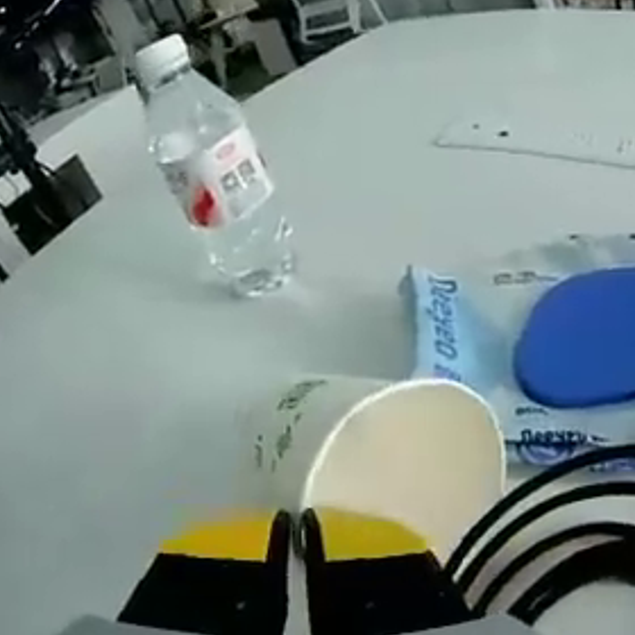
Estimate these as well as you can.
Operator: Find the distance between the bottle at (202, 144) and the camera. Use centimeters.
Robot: 26.4 cm
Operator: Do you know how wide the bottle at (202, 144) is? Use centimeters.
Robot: 5.6 cm
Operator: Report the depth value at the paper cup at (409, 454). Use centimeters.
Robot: 13.4 cm
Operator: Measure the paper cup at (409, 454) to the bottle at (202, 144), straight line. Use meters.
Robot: 0.204 m
